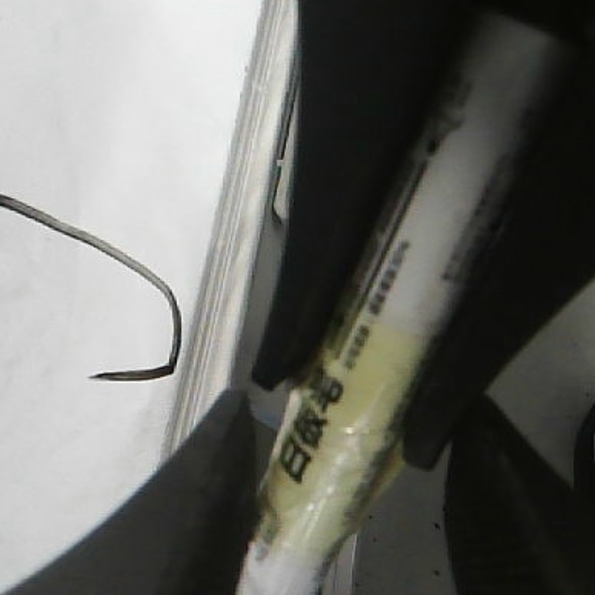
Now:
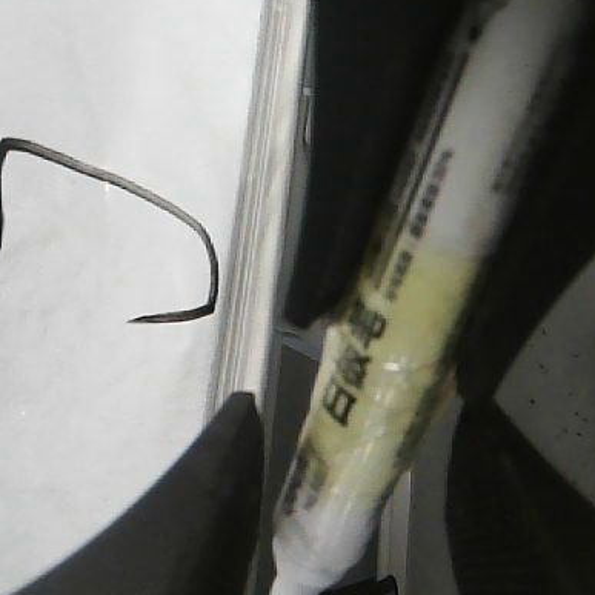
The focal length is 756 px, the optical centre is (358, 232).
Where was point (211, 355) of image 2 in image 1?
[167, 416]
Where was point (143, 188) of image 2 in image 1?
[116, 248]
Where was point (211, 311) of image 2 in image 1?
[171, 371]
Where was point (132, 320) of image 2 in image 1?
[94, 376]
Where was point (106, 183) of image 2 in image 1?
[80, 242]
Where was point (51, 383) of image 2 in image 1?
[9, 434]
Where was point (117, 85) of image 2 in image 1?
[100, 150]
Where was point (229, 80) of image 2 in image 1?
[206, 152]
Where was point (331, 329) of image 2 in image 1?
[293, 393]
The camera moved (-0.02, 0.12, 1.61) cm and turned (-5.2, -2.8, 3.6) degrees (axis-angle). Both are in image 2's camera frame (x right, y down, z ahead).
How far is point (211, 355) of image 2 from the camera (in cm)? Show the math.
Match in image 1: (167, 416)
Lens distortion: small
With the camera's turn undone = (167, 416) rotated by (5.2, 2.8, -3.6) degrees = (218, 353)
Parallax in x = 218 - 211 = 7 px, too small to triangulate
Depth by eye ~ 26.0 cm
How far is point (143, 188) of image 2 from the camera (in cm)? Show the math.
Match in image 1: (116, 248)
Lens distortion: small
With the camera's turn undone = (116, 248) rotated by (5.2, 2.8, -3.6) degrees = (155, 193)
Parallax in x = 155 - 143 = 12 px
Pixels from centre = 155 - 358 = -203 px
Depth = (focal length * move right - pixels from centre * move ahead) / parallax = (756 * (-0.02) - (-203) * 1.61) / 12 = (-15.12 - (-326.83)) / 12 = 311.71 / 12 = 26.0 cm
